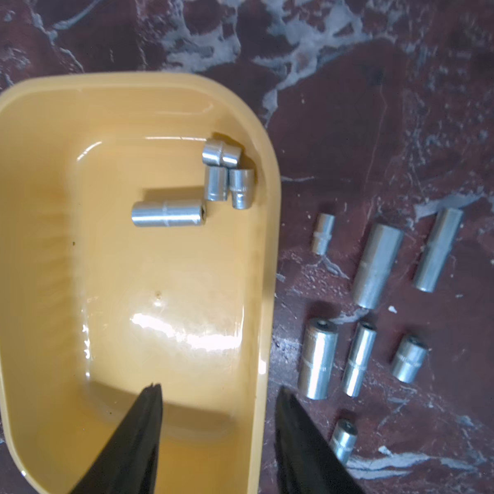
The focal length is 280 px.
1. In order to align with the short socket at column 411, row 352, should the arm translate left or right?
right
2. What distance separates the short socket at column 411, row 352 from the camera (inches)? Leave out the unit.
6.8
